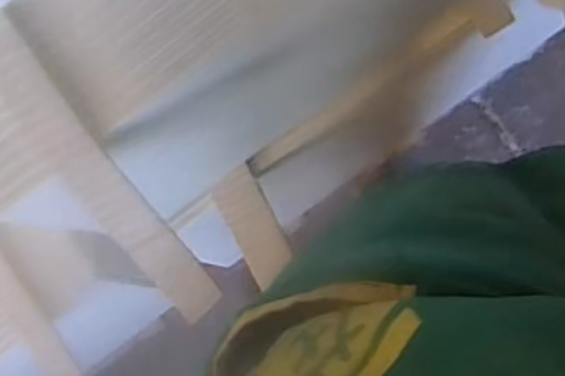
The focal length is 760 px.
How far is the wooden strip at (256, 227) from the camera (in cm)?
83.6
